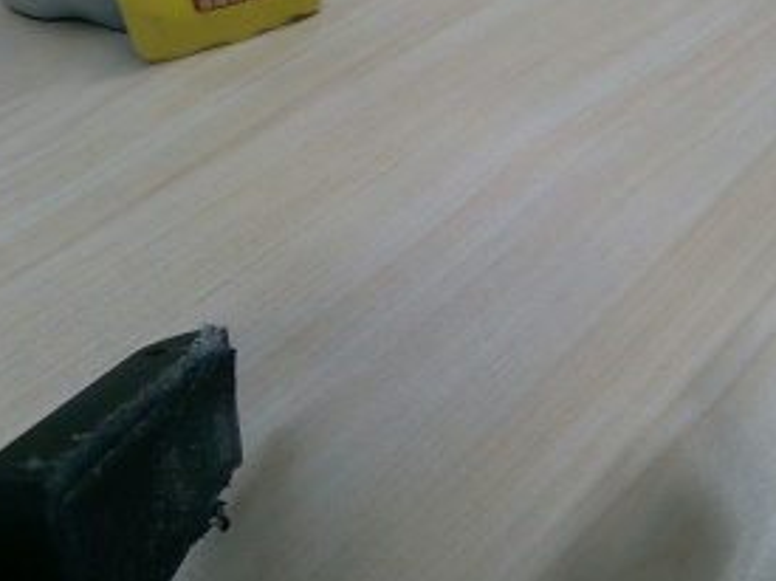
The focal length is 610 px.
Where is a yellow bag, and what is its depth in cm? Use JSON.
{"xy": [193, 9], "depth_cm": 13.4}
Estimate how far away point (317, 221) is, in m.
0.13
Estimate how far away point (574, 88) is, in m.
0.16
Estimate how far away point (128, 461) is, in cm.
6.1
